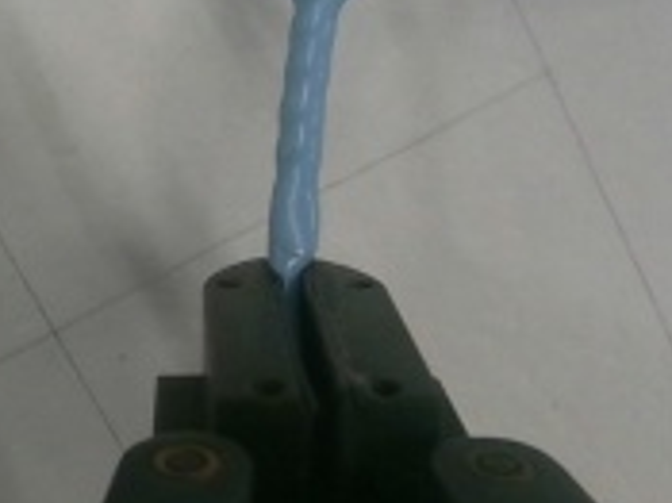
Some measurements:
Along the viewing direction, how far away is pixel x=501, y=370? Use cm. Approximately 15.0 cm.
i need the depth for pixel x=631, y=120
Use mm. Depth: 148 mm.
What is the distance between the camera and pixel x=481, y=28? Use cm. Its depth is about 14.2 cm.
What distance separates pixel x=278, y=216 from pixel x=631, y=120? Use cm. Somewhere around 7.0 cm.
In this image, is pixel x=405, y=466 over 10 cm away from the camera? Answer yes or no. no
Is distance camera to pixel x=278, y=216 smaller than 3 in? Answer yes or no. no
